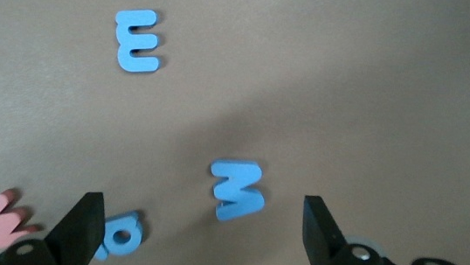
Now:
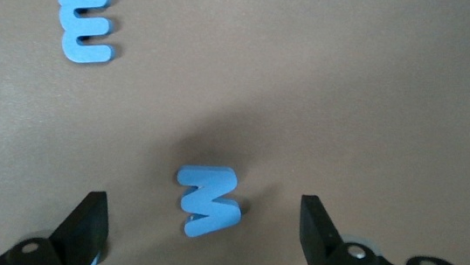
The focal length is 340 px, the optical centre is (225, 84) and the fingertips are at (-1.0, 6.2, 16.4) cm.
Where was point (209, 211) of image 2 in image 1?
[237, 198]
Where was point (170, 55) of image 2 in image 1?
[206, 65]
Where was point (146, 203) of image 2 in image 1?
[183, 191]
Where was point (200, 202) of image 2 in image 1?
[230, 191]
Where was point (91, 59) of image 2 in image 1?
[141, 68]
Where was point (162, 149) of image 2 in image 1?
[198, 145]
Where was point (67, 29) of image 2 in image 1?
[122, 43]
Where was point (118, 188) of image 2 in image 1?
[159, 178]
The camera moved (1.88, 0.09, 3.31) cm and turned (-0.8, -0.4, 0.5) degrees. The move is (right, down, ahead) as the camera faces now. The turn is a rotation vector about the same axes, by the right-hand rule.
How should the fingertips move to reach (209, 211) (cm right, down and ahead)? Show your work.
Match in image 1: (237, 198)
Lens distortion: small
Without the rotation = (237, 198) rotated by (0.8, 0.4, -0.5) degrees = (240, 193)
Disparity in x = 240 - 209 = 31 px
Pixels from centre = 240 - 225 = 15 px
Depth = (focal length × move right - pixels from centre × move ahead) / disparity = (340 × 1.88 - 15 × 3.31) / 31 = (639.2 - 49.65) / 31 = 589.55 / 31 = 19.0 cm
Right of the camera = (x - centre x) × depth / focal length = (209 - 225) × 19.0 / 340 = -0.9 cm
Down from the camera = (y - centre y) × depth / focal length = (211 - 84) × 19.0 / 340 = 7.1 cm
From the fingertips = (right, down, depth) - fingertips = (-0.9, 7.1, 19.0) - (-1.0, 6.2, 16.4) = (0.1, 0.9, 2.6) cm
Between the fingers? no
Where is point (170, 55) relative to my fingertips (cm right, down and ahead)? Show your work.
Match in image 1: (206, 65)
Lens distortion: small
Without the rotation = (206, 65) rotated by (0.8, 0.4, -0.5) degrees = (208, 60)
Disparity in x = 208 - 170 = 38 px
Pixels from centre = 208 - 225 = -17 px
Depth = (focal length × move right - pixels from centre × move ahead) / disparity = (340 × 1.88 - (-17) × 3.31) / 38 = (639.2 - (-56.27)) / 38 = 695.47 / 38 = 18.3 cm
Right of the camera = (x - centre x) × depth / focal length = (170 - 225) × 18.3 / 340 = -3.0 cm
Down from the camera = (y - centre y) × depth / focal length = (55 - 84) × 18.3 / 340 = -1.6 cm
From the fingertips = (right, down, depth) - fingertips = (-3.0, -1.6, 18.3) - (-1.0, 6.2, 16.4) = (-2.0, -7.8, 1.9) cm
Between the fingers? no
